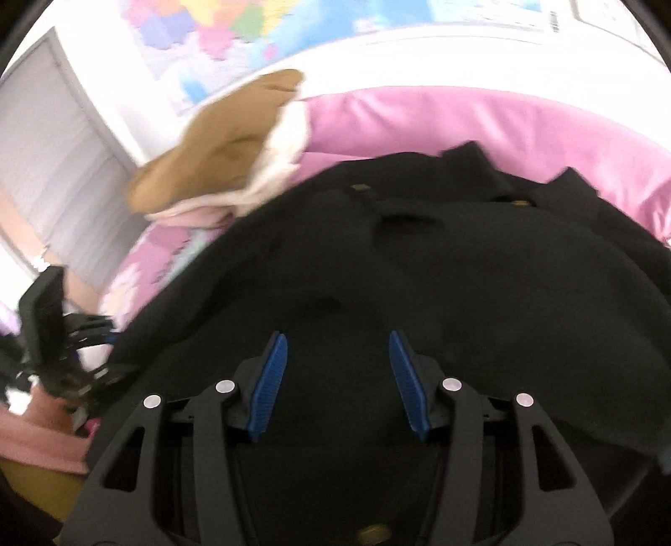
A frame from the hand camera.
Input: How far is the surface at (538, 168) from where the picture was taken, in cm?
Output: 21.3 cm.
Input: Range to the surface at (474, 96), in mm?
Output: 212 mm.
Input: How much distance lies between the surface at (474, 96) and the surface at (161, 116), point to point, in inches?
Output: 35.0 in.
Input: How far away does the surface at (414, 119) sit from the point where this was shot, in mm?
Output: 273 mm.
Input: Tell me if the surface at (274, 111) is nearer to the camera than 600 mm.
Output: Yes.
